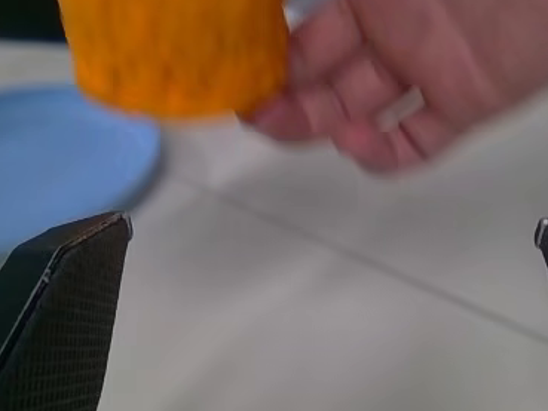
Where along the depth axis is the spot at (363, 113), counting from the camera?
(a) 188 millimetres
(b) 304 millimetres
a
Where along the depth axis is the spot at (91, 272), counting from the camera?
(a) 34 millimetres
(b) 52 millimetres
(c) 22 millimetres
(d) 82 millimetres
d
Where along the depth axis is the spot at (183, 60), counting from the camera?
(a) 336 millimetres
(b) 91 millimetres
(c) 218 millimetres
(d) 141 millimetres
d
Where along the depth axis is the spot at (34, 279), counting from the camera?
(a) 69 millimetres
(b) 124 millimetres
a
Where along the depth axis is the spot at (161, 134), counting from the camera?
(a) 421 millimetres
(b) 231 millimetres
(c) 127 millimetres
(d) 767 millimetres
a
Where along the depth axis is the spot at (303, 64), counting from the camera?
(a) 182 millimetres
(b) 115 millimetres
a
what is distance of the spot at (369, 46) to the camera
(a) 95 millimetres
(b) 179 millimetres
b
